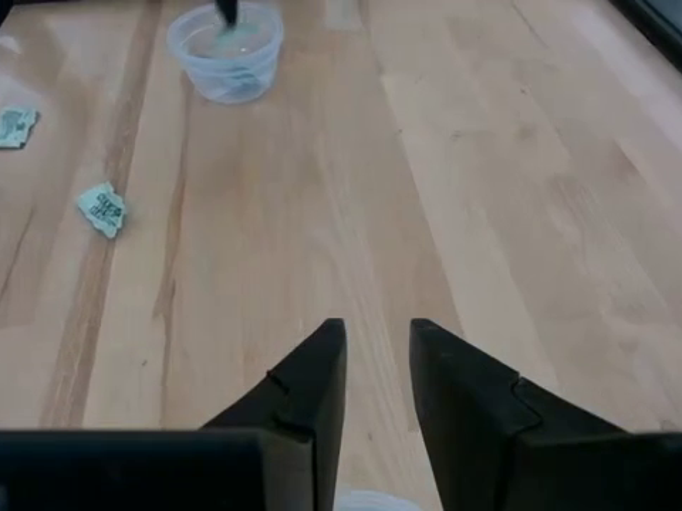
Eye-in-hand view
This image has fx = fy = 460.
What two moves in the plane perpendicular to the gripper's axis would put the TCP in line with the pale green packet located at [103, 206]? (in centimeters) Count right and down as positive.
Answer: [-19.1, 3.2]
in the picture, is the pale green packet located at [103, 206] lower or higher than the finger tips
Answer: higher
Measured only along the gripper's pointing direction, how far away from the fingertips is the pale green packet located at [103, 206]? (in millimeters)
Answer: 253
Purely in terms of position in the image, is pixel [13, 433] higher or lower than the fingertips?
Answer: lower
